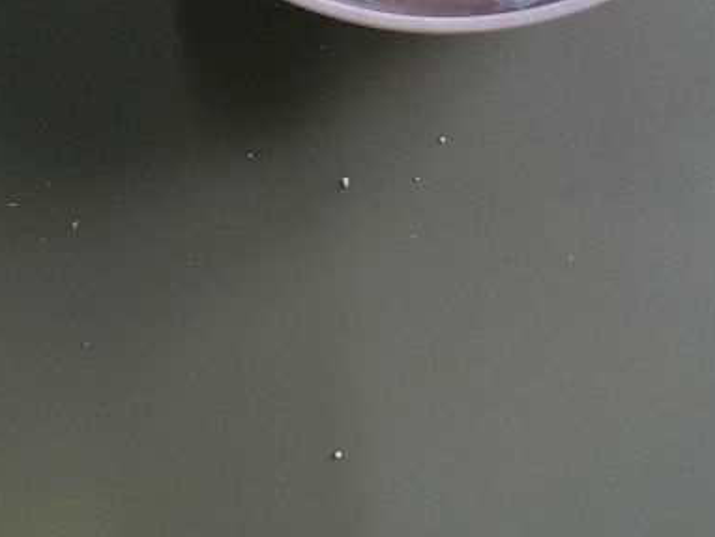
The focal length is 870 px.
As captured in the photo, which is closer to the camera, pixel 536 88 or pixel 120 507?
pixel 536 88

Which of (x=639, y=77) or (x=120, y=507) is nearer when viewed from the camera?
(x=639, y=77)

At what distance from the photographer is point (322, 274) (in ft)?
1.04

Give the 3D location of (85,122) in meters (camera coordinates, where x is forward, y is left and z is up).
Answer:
(0.320, 0.097, 0.052)

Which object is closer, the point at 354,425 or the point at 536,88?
the point at 536,88

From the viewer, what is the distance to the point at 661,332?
0.997ft

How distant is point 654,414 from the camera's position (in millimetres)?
308

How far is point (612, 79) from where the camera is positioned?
296 millimetres

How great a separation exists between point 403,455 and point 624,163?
0.437 feet

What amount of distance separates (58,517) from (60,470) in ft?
0.06

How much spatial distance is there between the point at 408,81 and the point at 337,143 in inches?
1.31

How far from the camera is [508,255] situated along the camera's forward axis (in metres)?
0.31

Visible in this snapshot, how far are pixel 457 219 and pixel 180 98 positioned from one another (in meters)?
0.11

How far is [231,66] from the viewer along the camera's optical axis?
1.023ft

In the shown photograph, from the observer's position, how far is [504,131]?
0.993 feet

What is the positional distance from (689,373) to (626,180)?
74 millimetres

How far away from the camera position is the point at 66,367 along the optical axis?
0.33 meters

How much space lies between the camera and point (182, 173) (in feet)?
1.04

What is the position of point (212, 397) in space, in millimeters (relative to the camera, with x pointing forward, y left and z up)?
(326, 53, -48)

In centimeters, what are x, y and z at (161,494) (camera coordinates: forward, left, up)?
(33.3, 7.3, -8.5)

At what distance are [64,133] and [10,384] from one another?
95mm
